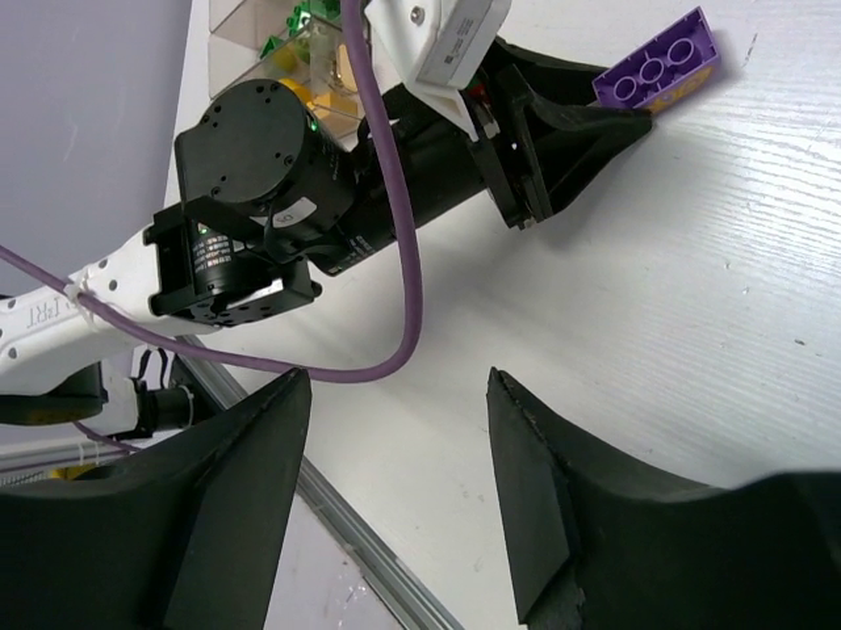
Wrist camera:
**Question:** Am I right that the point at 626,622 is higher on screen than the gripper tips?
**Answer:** No.

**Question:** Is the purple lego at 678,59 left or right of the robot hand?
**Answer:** Right, no doubt.

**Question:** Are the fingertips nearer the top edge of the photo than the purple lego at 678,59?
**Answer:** No.

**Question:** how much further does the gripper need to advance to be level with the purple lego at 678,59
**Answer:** About 20.3 cm.

